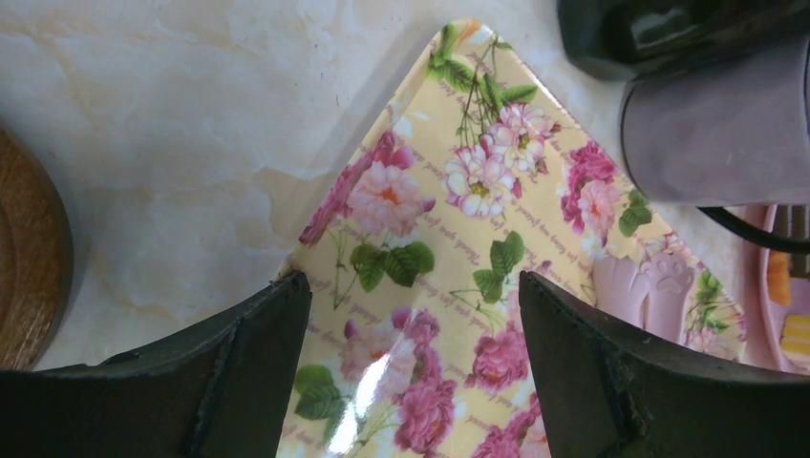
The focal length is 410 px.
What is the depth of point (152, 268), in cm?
13.4
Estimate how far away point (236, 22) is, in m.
0.15
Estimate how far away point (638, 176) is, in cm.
24.2
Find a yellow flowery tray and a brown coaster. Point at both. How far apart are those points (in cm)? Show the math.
Yellow flowery tray: at (481, 195), depth ≈ 19.1 cm
Brown coaster: at (34, 231), depth ≈ 10.3 cm
Offset across the image ≈ 12.9 cm
Depth offset = 19.1 − 10.3 = 8.8 cm
Distance = √(offset across the image² + depth offset²) = √(12.9² + 8.8²) = 15.6 cm
